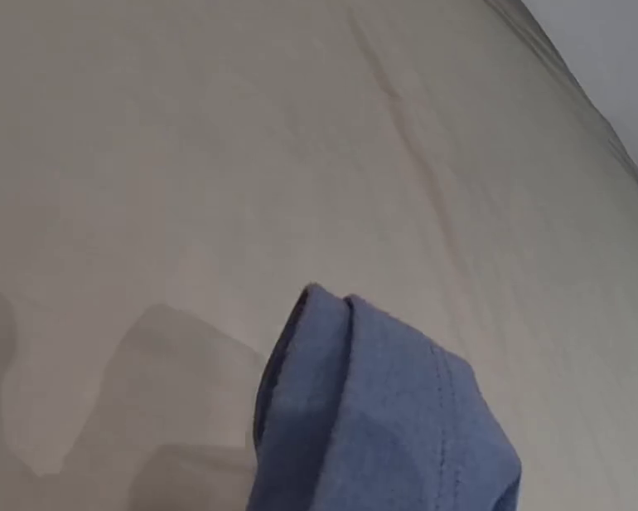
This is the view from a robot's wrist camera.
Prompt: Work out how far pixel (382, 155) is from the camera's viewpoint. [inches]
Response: 10.7 inches

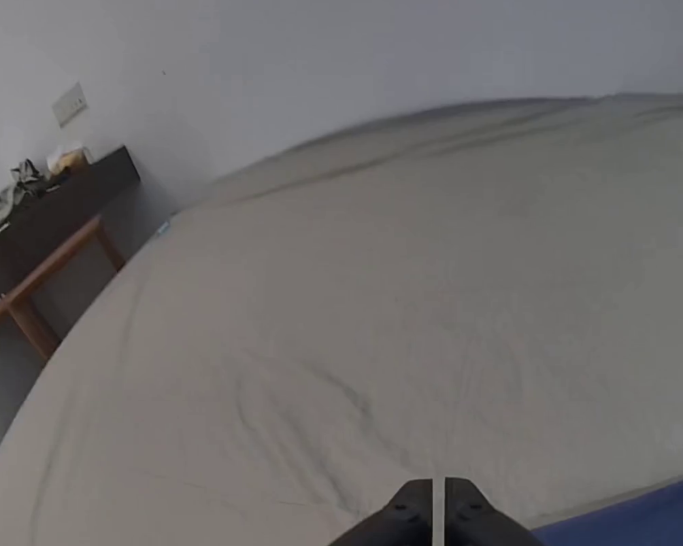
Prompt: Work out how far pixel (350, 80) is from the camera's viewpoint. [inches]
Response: 39.4 inches

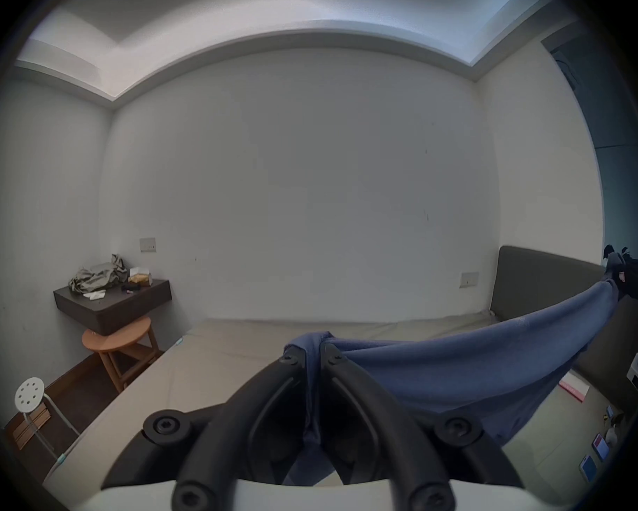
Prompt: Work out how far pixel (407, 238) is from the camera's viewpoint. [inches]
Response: 41.2 inches

